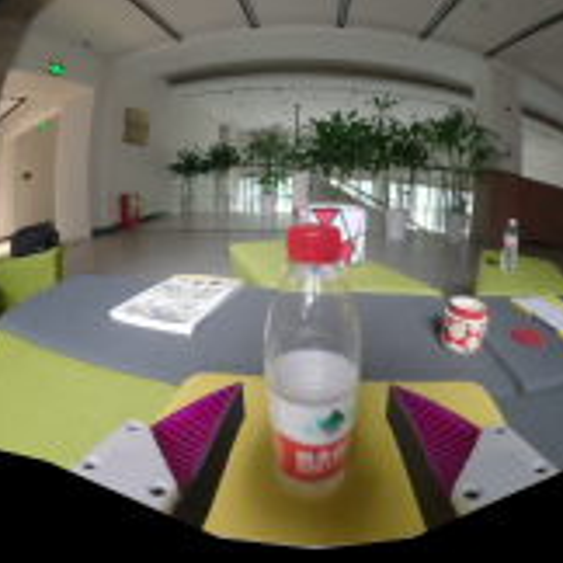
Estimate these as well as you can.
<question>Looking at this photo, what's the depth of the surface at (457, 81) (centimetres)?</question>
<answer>422.6 cm, roughly.</answer>
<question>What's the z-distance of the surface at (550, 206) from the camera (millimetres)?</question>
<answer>About 3541 mm from the camera.</answer>
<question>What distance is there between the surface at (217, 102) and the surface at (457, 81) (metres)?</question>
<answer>About 5.868 m.</answer>
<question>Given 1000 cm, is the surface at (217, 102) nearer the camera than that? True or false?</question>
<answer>true</answer>
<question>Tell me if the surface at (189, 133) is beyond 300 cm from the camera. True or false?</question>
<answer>true</answer>
